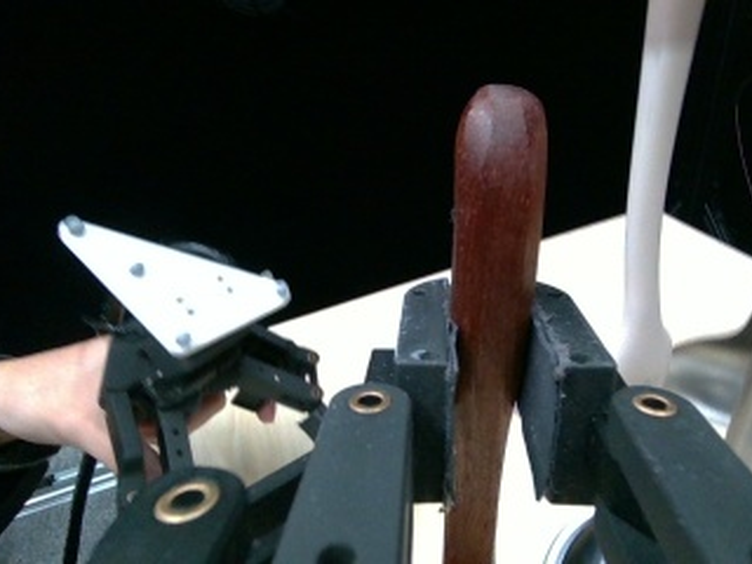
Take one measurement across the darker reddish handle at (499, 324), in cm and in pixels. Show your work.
Physical span ≈ 1.2 cm
Opposite edges: (457, 323), (530, 326)
Span in the image = √((530 − 457)² + (326 − 323)²) = 73 px
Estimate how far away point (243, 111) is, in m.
0.94
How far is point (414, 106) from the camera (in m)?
1.06
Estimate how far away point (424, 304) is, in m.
0.09
